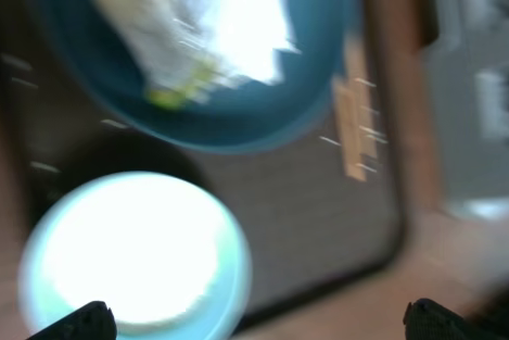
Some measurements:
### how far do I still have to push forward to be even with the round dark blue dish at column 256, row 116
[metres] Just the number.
0.179

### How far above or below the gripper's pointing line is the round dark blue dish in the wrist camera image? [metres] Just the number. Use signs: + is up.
0.011

